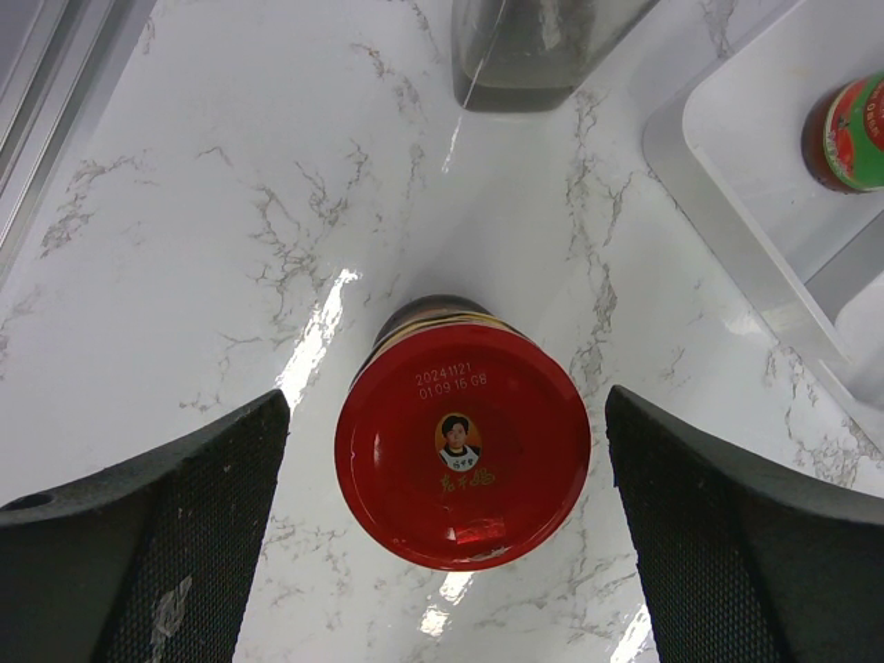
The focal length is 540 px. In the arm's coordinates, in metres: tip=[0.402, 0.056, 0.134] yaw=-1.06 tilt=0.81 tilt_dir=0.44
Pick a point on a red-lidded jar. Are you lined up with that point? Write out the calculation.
Red-lidded jar: pixel (463, 445)
Spot straight below the gripper: (443, 401)
Offset right in the image ≈ 0.004 m
Offset up in the image ≈ -0.008 m
Image right, in the arm's axes = (cos(yaw), sin(yaw)) = (cos(-1.06), sin(-1.06)) = (0.489, -0.872)
Image up, in the arm's axes = (-sin(yaw), cos(yaw)) = (0.872, 0.489)
Move = offset right × image right + offset up × image up = 0.004 × (0.489, -0.872) + (-0.008) × (0.872, 0.489) = (-0.005, -0.007) m
Target = tip + move = (0.402, 0.056) + (-0.005, -0.007) = (0.397, 0.049) m
Length of the move = √((-0.005)² + (-0.007)²) = 0.009 m
Lined up (within 0.02 m)? 0.009 < 0.02, so yes
